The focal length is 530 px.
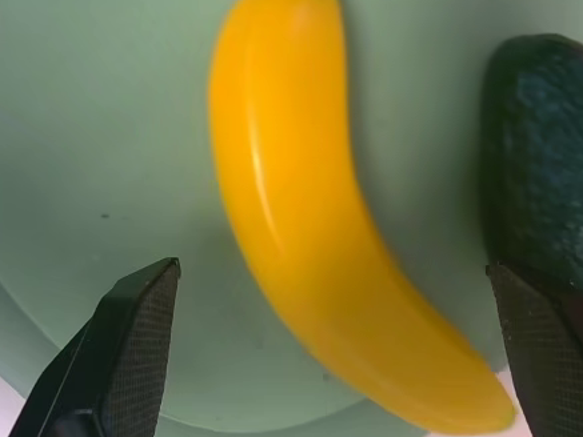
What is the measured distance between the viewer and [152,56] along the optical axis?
15.4cm

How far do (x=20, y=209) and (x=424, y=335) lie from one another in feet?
0.400

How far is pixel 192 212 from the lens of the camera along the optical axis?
0.537 ft

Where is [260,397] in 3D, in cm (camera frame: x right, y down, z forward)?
(-1.1, 6.2, 17.9)

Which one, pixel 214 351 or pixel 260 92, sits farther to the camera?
pixel 214 351

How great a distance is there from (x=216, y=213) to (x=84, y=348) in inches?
3.21

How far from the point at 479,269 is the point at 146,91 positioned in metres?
0.128

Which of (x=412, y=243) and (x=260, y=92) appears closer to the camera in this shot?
(x=260, y=92)

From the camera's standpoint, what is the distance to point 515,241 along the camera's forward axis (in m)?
0.153

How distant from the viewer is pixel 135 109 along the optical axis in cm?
15.5

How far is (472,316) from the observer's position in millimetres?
191

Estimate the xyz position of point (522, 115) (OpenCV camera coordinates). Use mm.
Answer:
(66, -30, 151)

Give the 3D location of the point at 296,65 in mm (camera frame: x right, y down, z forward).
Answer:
(1, -39, 135)

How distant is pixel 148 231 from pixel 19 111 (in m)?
0.049

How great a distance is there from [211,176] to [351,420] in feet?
0.334

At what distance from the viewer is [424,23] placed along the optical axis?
0.169 meters

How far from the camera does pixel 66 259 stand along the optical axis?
159 mm

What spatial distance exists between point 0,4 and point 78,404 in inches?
4.67

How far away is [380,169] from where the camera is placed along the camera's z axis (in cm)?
17.4

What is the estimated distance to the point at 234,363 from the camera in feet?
0.573

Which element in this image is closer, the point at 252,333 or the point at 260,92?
the point at 260,92
